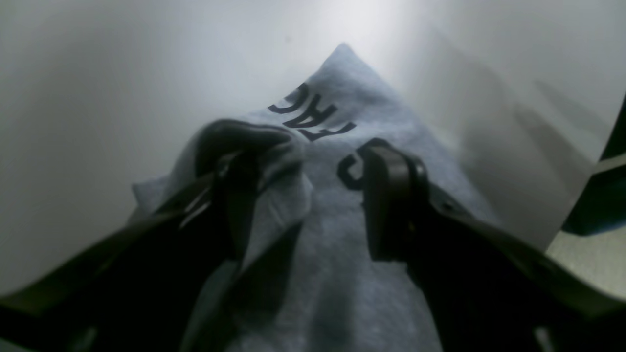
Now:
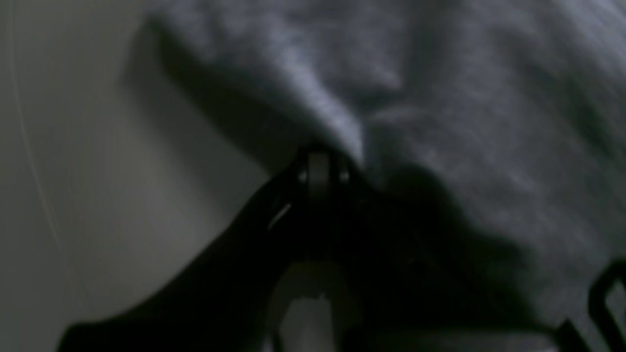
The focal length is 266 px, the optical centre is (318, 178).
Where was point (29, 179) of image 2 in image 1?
out of view
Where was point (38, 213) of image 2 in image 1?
out of view
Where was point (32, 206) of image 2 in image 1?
out of view
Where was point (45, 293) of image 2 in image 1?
out of view
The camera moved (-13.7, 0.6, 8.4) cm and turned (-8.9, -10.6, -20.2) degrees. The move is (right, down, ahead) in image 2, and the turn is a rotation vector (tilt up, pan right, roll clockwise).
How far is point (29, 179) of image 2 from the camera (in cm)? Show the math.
Match in image 1: out of view, so can't triangulate
Depth ≈ 12.5 cm
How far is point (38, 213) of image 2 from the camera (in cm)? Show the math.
Match in image 1: out of view, so can't triangulate
Depth ≈ 12.2 cm
